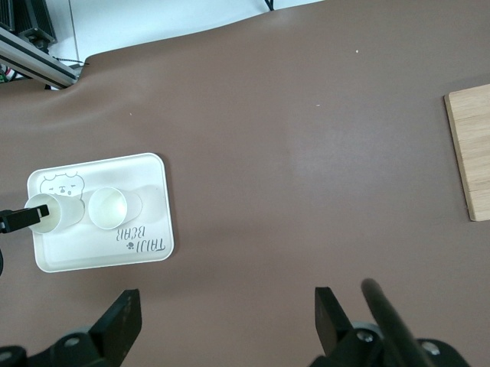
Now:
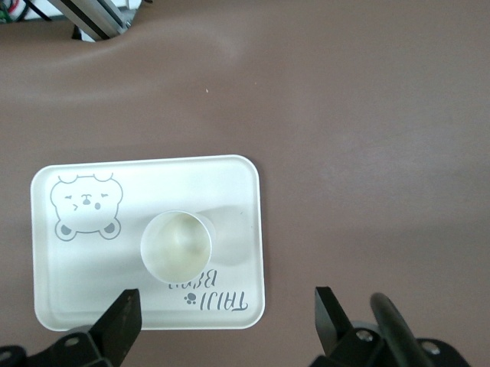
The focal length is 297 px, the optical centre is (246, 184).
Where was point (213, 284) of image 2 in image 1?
[143, 235]
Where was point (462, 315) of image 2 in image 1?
[297, 241]
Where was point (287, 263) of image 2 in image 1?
[187, 218]
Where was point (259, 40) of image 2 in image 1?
[159, 79]
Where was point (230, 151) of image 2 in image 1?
[147, 150]
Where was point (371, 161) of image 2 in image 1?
[233, 149]
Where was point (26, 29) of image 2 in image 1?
[16, 85]
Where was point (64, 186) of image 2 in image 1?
[48, 182]
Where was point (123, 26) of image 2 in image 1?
[75, 78]
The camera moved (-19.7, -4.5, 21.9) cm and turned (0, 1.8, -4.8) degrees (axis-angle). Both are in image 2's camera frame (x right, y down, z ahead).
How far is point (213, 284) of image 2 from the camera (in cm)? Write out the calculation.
In image 1: (143, 235)
Lens distortion: small
Corrected for the turn = (143, 235) rotated by (0, -1.8, 4.8) degrees = (128, 226)
Parallax in x = 128 − 213 = -85 px
Pixels from centre = 128 − 246 = -118 px
Depth = (focal length × move right − pixels from centre × move ahead) ÷ parallax = (297 × (-19.7) − (-118) × 21.9) ÷ (-85) = (-5850.9 − (-2584.2)) ÷ (-85) = -3266.7 ÷ (-85) = 38.4 cm
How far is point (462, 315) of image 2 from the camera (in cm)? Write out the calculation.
In image 1: (297, 241)
Lens distortion: small
Corrected for the turn = (297, 241) rotated by (0, -1.8, 4.8) degrees = (283, 244)
Parallax in x = 283 − 462 = -179 px
Pixels from centre = 283 − 246 = 37 px
Depth = (focal length × move right − pixels from centre × move ahead) ÷ parallax = (297 × (-19.7) − 37 × 21.9) ÷ (-179) = (-5850.9 − 810.3) ÷ (-179) = -6661.2 ÷ (-179) = 37.2 cm
